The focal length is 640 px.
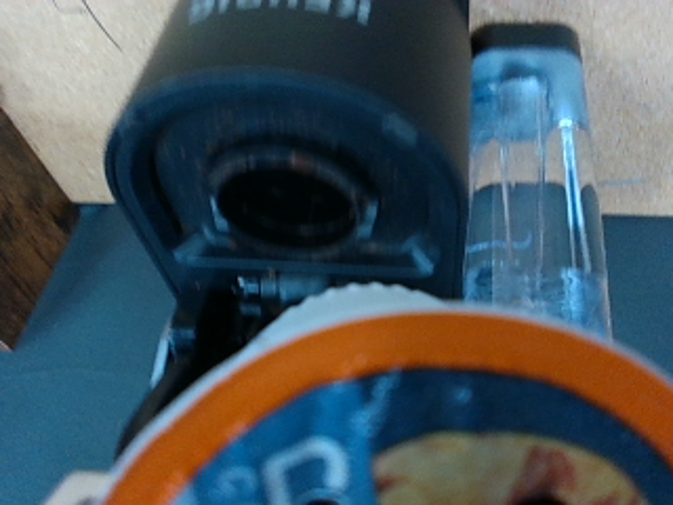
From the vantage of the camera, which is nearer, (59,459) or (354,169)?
(354,169)

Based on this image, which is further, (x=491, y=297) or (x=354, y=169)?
(x=491, y=297)

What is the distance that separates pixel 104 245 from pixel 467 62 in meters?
0.524

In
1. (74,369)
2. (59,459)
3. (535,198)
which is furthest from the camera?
(74,369)

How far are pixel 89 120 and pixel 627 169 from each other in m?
0.479

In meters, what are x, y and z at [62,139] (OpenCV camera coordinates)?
(-0.272, -0.106, 0.617)

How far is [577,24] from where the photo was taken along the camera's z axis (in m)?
0.448

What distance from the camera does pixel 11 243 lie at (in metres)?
0.610

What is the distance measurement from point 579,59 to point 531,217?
0.139m

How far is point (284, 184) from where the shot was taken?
237 millimetres

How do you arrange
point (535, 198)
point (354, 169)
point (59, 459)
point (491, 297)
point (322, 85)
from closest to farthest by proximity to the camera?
point (322, 85) → point (354, 169) → point (491, 297) → point (535, 198) → point (59, 459)

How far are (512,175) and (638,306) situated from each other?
23.0cm

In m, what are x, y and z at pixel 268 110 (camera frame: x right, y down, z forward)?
(-0.023, -0.041, 0.186)

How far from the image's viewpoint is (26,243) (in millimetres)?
629

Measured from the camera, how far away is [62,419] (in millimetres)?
543

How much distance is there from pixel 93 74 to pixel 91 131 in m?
0.073

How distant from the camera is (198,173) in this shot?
8.54 inches

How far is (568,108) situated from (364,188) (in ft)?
0.883

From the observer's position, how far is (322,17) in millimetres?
187

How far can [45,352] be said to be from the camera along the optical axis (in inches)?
23.43

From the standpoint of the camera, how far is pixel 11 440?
54.2 centimetres

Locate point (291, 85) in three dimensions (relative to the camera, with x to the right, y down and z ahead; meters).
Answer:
(-0.015, -0.044, 0.169)

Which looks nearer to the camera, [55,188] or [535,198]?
[535,198]
